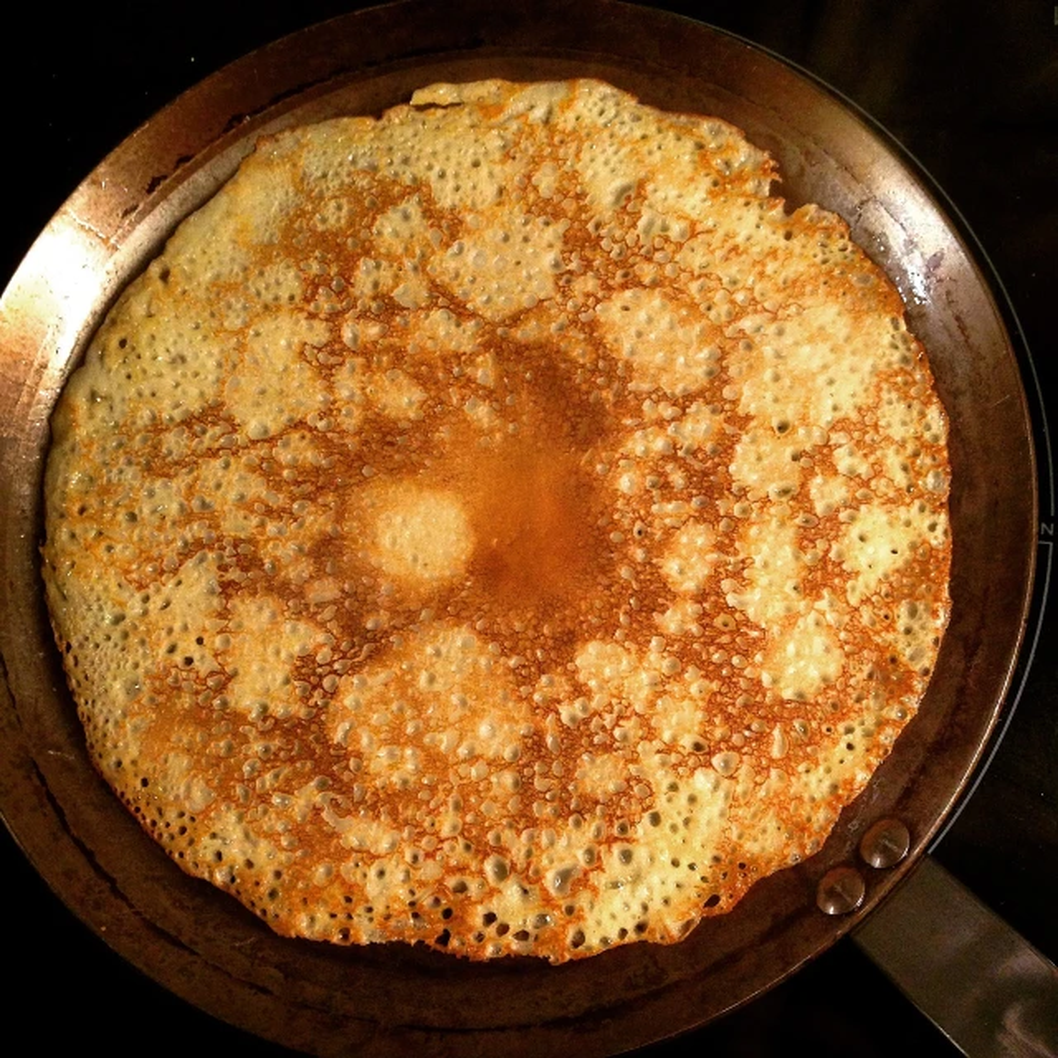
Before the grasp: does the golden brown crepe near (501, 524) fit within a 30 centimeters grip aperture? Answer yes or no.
yes
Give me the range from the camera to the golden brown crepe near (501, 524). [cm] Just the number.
29.8
